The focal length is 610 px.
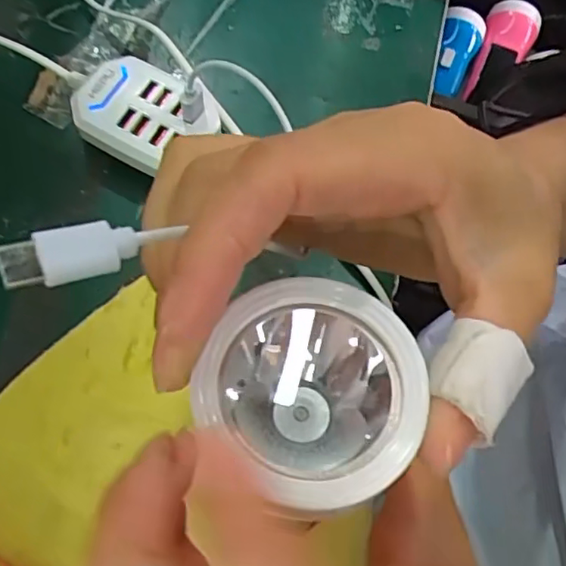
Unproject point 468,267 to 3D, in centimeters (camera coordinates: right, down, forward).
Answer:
(4.6, -0.4, 14.9)

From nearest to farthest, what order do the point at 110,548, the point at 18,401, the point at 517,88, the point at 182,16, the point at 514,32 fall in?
1. the point at 110,548
2. the point at 18,401
3. the point at 182,16
4. the point at 517,88
5. the point at 514,32

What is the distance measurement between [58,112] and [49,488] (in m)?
0.199

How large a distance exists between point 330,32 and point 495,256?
0.267 m

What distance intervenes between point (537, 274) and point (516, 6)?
1.830 ft

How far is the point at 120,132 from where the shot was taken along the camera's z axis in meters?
0.308

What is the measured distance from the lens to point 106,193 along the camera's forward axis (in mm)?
323

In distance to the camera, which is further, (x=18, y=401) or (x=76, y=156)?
(x=76, y=156)

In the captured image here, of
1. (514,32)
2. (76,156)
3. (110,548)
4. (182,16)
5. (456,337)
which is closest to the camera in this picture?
(110,548)

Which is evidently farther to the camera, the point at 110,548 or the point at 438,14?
the point at 438,14

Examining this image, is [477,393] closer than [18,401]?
Yes

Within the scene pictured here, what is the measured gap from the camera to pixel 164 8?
37.0 centimetres

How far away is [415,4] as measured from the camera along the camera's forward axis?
38.3 centimetres

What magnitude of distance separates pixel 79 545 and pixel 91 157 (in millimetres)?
194

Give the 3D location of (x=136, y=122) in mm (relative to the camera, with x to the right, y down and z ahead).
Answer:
(-76, -83, 313)

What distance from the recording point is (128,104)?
12.40 inches

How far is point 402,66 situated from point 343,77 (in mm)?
36

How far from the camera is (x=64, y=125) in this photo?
0.332m

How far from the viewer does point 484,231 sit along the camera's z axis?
15.0cm

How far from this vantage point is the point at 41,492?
0.270m

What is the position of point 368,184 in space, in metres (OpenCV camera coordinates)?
(0.019, -0.021, 0.132)

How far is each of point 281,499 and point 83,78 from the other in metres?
0.274

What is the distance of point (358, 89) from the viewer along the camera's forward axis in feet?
1.201
